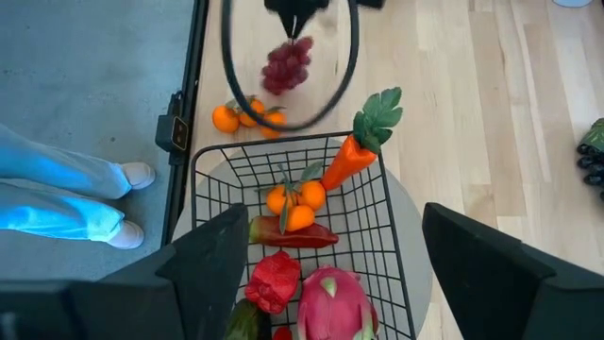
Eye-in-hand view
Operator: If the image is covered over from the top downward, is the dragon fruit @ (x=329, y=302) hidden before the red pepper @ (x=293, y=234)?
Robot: no
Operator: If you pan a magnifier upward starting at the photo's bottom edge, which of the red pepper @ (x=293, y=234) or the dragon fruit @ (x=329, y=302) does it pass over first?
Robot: the dragon fruit
